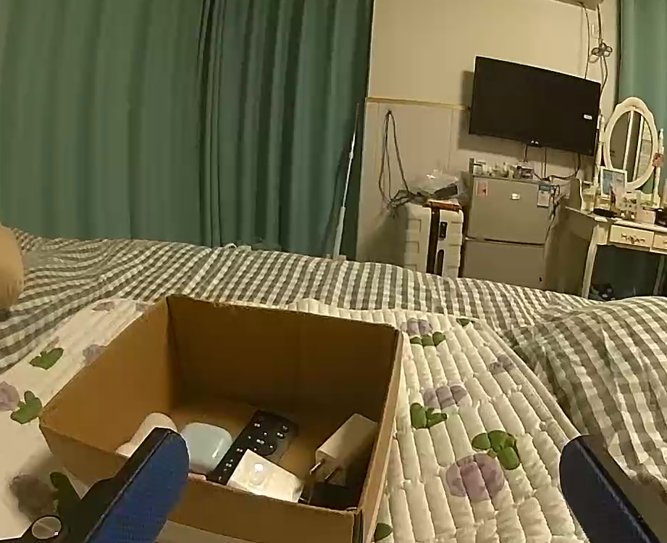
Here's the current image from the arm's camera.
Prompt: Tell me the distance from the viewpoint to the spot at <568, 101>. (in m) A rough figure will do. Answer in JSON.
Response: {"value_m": 2.07}

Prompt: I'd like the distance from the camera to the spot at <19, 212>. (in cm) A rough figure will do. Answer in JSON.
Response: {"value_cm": 110}

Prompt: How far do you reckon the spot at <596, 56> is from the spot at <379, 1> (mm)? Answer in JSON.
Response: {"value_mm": 1280}

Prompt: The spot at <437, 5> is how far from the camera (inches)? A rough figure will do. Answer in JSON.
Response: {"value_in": 83}

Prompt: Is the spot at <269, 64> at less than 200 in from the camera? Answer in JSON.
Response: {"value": true}

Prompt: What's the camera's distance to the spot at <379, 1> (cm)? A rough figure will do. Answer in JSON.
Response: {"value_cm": 217}

